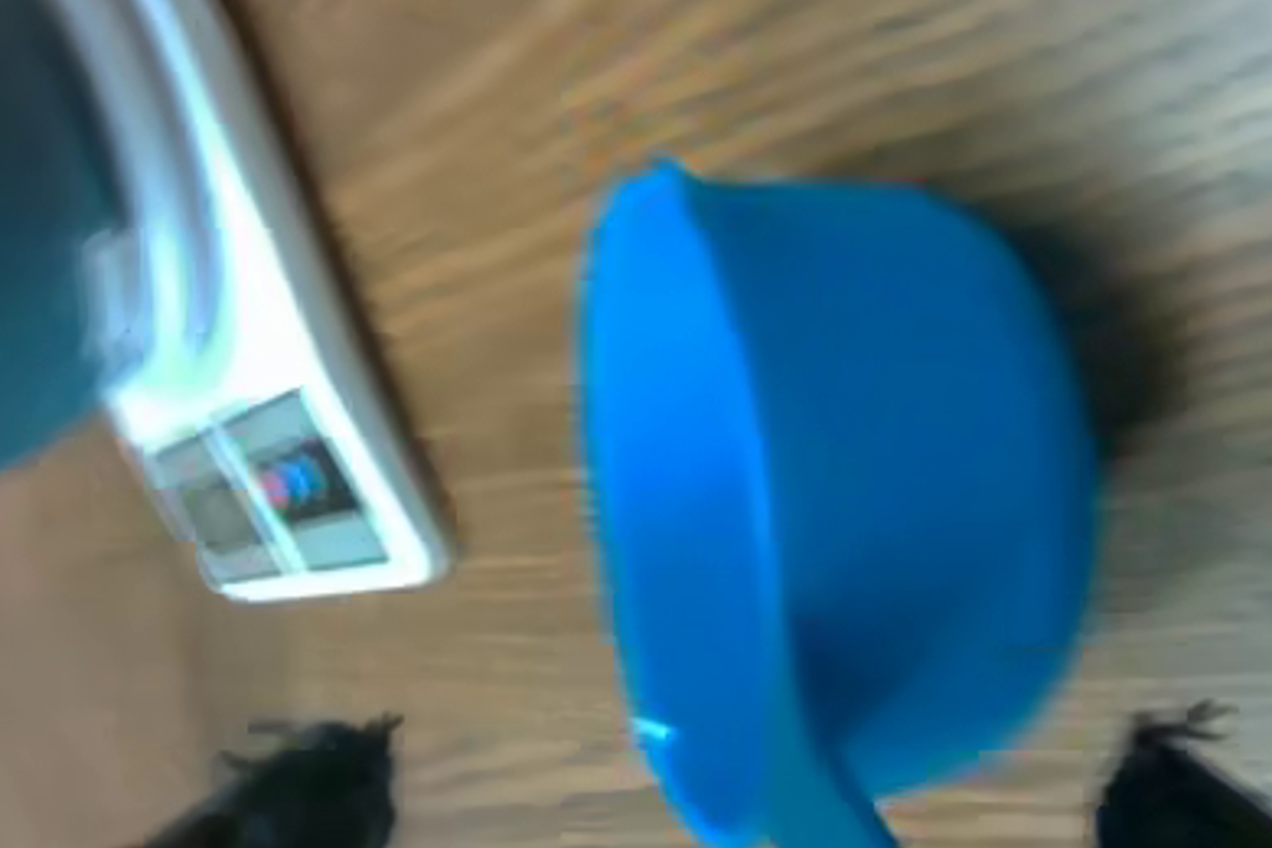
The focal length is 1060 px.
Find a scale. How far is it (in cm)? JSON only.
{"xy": [252, 412], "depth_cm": 29.8}
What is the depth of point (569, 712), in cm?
28.0
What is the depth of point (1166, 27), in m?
0.134
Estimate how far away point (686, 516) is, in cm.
15.8
